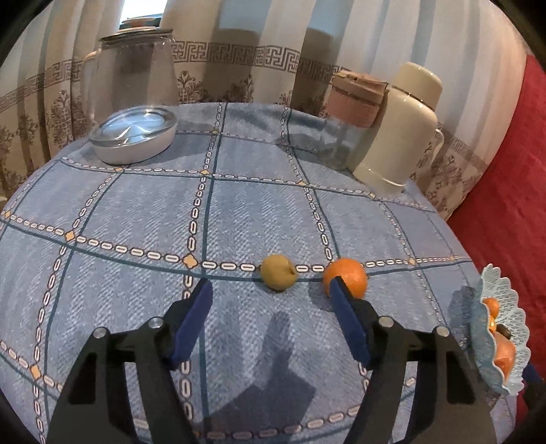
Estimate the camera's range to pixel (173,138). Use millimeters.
I'd estimate 299 millimeters.
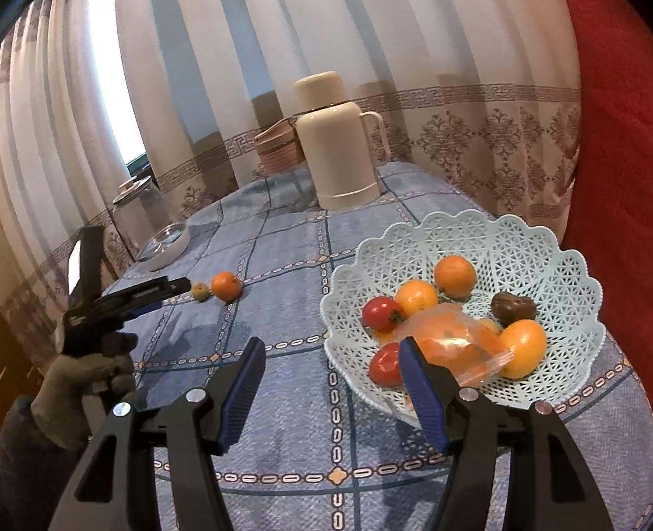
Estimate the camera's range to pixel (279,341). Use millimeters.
I'd estimate 254 millimeters.
